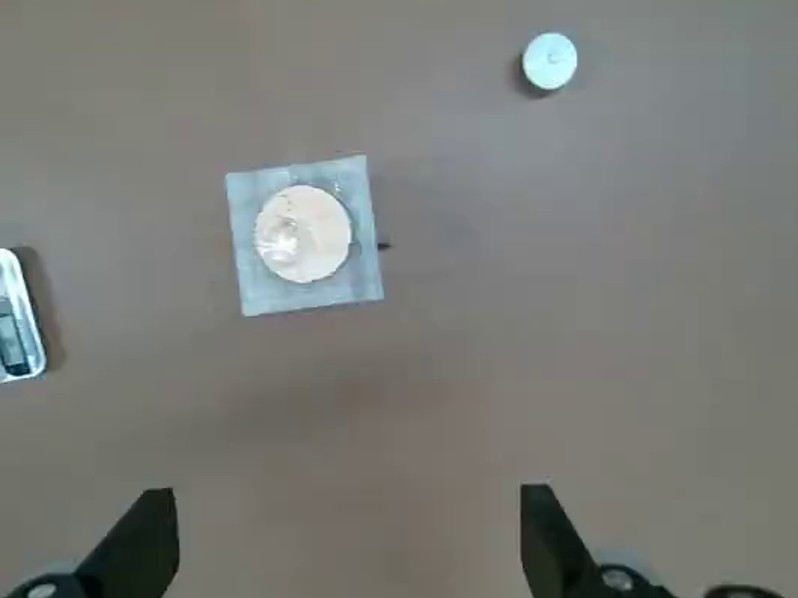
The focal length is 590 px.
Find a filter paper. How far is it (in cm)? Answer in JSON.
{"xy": [304, 235], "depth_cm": 49.8}
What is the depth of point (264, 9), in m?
0.603
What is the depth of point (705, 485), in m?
0.628
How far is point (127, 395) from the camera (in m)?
0.670
